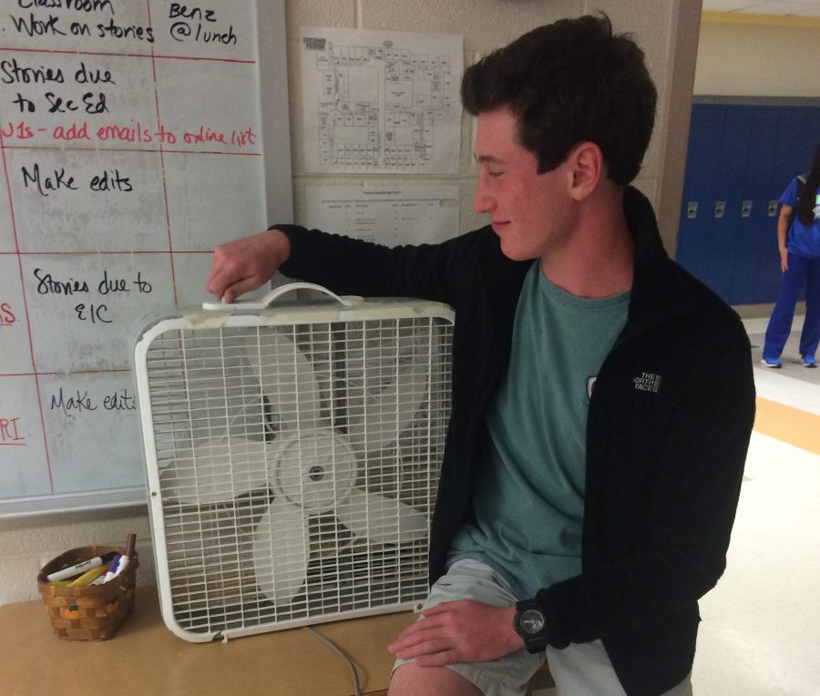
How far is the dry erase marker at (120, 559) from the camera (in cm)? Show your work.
Opposite edges: (136, 535), (103, 583)
True size parallel to the image plane ≈ 10.5 cm
Size in pixels = √((136 - 103)² + (583 - 535)²) = 58 px
Focal length ≈ 620 px
Distance from the camera = focal length × true size / size in pixels = 620 × 10.5 / 58 = 112.2 cm
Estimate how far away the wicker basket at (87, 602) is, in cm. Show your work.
Opposite edges: (38, 590), (136, 590)
True size parallel to the image plane ≈ 16.7 cm
Size in pixels = 136 - 38 = 98 px
Distance from the camera = focal length × true size / size in pixels = 620 × 16.7 / 98 = 105.7 cm
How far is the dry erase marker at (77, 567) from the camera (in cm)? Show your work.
Opposite edges: (47, 581), (113, 556)
True size parallel to the image plane ≈ 12.6 cm
Size in pixels = √((113 - 47)² + (581 - 556)²) = 71 px
Distance from the camera = focal length × true size / size in pixels = 620 × 12.6 / 71 = 110.0 cm
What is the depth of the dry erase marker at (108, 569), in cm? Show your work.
Opposite edges: (90, 584), (120, 555)
True size parallel to the image plane ≈ 7.5 cm
Size in pixels = √((120 - 90)² + (584 - 555)²) = 42 px
Distance from the camera = focal length × true size / size in pixels = 620 × 7.5 / 42 = 110.7 cm
